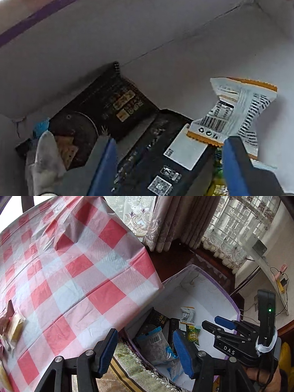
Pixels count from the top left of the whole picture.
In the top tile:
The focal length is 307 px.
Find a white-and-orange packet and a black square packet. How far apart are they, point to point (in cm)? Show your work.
White-and-orange packet: at (235, 117), depth: about 24.3 cm
Black square packet: at (99, 112), depth: about 26.4 cm
Offset across the image: about 11.6 cm
Depth offset = 26.4 - 24.3 = 2.1 cm
Distance = sqrt(offset across the image^2 + depth offset^2) = sqrt(11.6^2 + 2.1^2) = 11.8 cm
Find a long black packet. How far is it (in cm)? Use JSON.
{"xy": [153, 189], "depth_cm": 21.1}
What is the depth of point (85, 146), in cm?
25.0
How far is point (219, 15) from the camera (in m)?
0.32
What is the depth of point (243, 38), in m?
0.30
